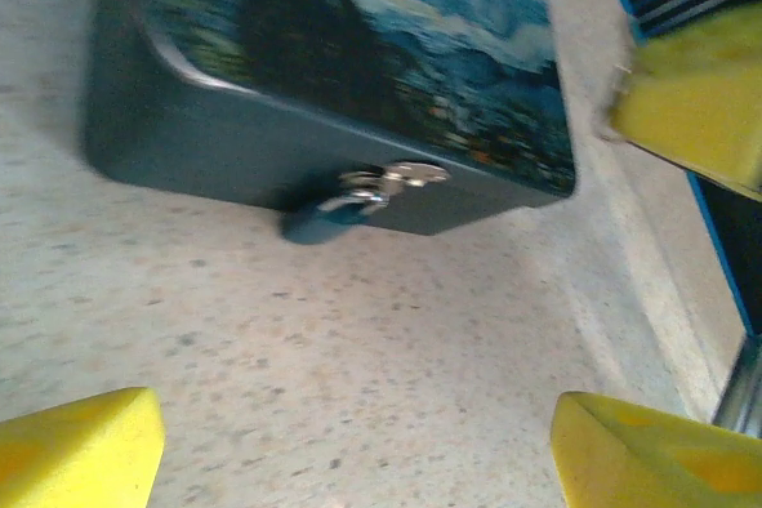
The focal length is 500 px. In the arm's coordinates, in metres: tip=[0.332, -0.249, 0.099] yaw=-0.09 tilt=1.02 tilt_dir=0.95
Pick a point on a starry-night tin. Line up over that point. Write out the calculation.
Starry-night tin: pixel (350, 40)
Spot straight below the gripper: (180, 415)
Error right in the picture: about 0.004 m
Error up in the picture: about 0.096 m
Picture right, in the arm's axes = (cos(yaw), sin(yaw)) = (cos(-0.09), sin(-0.09)) = (0.996, -0.090)
Picture up, in the arm's axes = (-sin(yaw), cos(yaw)) = (0.090, 0.996)
Move = error right * picture right + error up * picture up = 0.004 * (0.996, -0.090) + 0.096 * (0.090, 0.996) = (0.013, 0.095) m
New position = tip + move = (0.332, -0.249) + (0.013, 0.095) = (0.345, -0.154) m
Distance to move = sqrt(0.013^2 + 0.095^2) = 0.096 m
Already lined up (within 0.02 m)? 0.096 >= 0.02, so no
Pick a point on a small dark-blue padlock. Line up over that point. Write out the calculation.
Small dark-blue padlock: pixel (324, 213)
Spot straight below the gripper: (180, 415)
Error right in the picture: about 0.033 m
Error up in the picture: about 0.068 m
Picture right, in the arm's axes = (cos(yaw), sin(yaw)) = (cos(-0.09), sin(-0.09)) = (0.996, -0.090)
Picture up, in the arm's axes = (-sin(yaw), cos(yaw)) = (0.090, 0.996)
Move = error right * picture right + error up * picture up = 0.033 * (0.996, -0.090) + 0.068 * (0.090, 0.996) = (0.039, 0.065) m
New position = tip + move = (0.332, -0.249) + (0.039, 0.065) = (0.371, -0.184) m
Distance to move = sqrt(0.039^2 + 0.065^2) = 0.076 m
Already lined up (within 0.02 m)? 0.076 >= 0.02, so no
